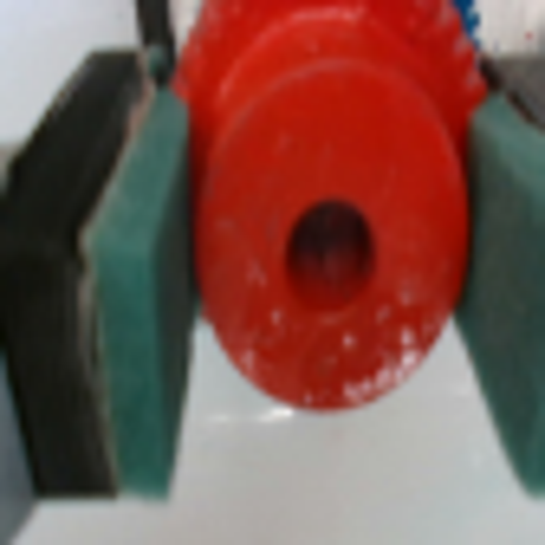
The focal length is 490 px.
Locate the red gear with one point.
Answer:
(327, 230)

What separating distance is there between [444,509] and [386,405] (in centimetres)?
10.9

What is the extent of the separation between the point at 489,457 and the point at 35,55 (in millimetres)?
402

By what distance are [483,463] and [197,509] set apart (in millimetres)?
208

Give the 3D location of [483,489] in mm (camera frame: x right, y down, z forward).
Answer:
(154, 160, 330)

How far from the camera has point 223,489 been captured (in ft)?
1.074

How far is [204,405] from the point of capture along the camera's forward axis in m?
0.308

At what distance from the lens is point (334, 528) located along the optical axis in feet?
1.116

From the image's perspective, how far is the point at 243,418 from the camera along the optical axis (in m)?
0.311

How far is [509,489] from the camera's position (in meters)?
0.333

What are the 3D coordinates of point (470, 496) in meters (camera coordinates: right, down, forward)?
(0.144, 0.165, 0.332)

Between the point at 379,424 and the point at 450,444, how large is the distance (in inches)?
2.17

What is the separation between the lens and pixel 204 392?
30.6cm

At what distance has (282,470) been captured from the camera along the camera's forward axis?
321 millimetres

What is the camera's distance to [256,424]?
312 mm
